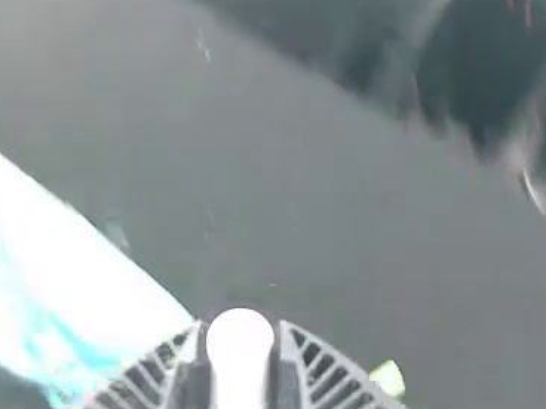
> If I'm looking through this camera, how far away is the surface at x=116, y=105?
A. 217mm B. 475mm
B
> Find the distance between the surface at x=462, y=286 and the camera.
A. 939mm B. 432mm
B
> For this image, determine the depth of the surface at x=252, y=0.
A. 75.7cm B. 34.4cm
A
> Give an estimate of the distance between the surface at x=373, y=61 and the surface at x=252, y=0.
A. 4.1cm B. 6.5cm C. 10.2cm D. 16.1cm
D
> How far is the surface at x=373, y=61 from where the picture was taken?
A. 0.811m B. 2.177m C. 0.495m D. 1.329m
A
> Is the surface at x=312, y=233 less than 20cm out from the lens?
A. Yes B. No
B
